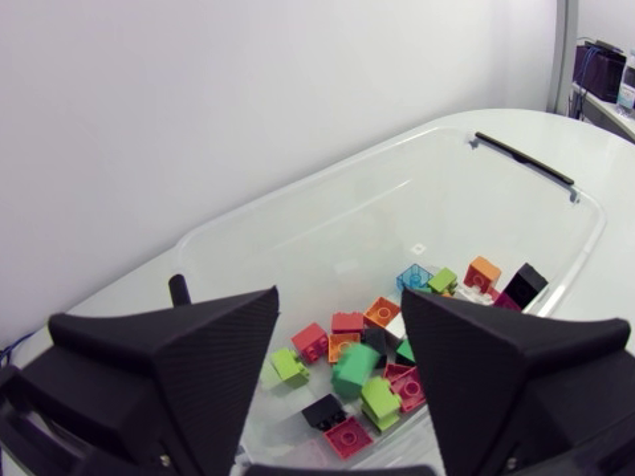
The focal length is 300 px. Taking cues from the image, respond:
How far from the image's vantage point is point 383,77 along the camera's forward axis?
543 millimetres

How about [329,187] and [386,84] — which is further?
[386,84]

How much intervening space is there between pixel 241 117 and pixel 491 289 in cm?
42.7

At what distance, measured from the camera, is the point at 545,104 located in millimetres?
1078

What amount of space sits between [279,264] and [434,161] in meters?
0.18

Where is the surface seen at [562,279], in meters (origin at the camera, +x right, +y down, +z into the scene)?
(0.132, 0.026, 0.123)

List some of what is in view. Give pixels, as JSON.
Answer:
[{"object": "clear container", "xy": [324, 211]}]

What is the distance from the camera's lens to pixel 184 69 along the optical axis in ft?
1.15

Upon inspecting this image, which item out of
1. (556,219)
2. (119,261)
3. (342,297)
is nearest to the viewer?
(556,219)

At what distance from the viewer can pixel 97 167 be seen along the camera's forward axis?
349 mm

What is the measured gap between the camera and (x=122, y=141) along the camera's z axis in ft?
1.17

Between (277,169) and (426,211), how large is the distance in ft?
1.03

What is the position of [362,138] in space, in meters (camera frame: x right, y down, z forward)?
(0.093, -0.209, 0.602)

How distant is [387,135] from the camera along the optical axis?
0.64 metres

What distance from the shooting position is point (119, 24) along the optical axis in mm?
256

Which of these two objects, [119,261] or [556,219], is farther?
[119,261]

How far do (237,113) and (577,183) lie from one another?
0.65 m

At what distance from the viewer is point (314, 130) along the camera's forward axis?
1.746 feet
